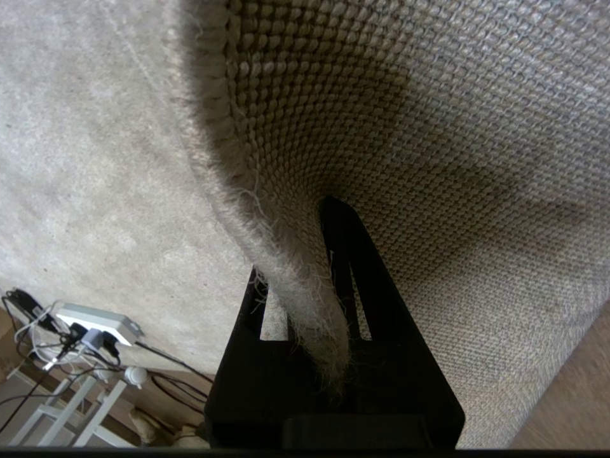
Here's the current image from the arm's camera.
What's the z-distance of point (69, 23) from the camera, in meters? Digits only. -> 0.290
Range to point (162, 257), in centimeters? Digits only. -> 49.8
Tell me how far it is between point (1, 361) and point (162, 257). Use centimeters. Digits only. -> 101.6
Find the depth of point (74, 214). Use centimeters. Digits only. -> 50.6
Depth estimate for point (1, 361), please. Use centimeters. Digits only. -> 113.3
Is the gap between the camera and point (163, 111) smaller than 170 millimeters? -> no
